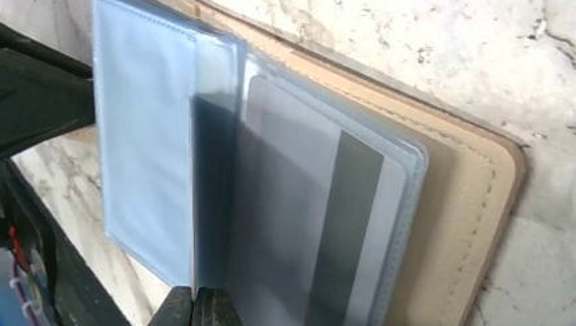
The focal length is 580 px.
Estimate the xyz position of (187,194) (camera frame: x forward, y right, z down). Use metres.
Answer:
(0.174, -0.031, 0.010)

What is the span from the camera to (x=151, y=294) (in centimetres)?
25.6

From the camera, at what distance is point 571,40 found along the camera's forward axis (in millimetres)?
92

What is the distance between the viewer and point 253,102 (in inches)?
5.93

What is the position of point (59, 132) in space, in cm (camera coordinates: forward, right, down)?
(22.3, -9.0, -1.2)

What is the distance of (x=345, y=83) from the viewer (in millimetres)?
130

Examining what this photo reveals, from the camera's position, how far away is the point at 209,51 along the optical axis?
157 millimetres

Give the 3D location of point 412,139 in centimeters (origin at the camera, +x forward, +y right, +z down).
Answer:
(11.7, 2.4, -0.4)

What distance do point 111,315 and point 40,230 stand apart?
0.10 m

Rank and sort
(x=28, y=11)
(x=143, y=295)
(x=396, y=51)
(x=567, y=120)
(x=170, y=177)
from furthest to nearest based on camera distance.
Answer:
(x=28, y=11), (x=143, y=295), (x=170, y=177), (x=396, y=51), (x=567, y=120)

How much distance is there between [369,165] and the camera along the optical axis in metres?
0.12

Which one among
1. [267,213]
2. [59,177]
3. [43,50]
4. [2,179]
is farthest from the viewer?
[2,179]

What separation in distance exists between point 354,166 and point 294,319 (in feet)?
0.16

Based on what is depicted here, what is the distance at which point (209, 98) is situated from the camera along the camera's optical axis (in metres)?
0.16

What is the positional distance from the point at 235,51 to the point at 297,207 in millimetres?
44

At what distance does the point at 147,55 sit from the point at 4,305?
600mm

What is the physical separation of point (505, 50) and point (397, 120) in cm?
2.6

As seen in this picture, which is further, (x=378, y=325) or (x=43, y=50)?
(x=43, y=50)

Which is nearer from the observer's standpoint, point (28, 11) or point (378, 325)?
point (378, 325)

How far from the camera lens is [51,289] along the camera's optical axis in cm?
39.7

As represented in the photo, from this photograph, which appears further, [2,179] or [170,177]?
[2,179]

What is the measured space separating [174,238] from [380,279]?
0.272 feet

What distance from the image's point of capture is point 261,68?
14.8 cm
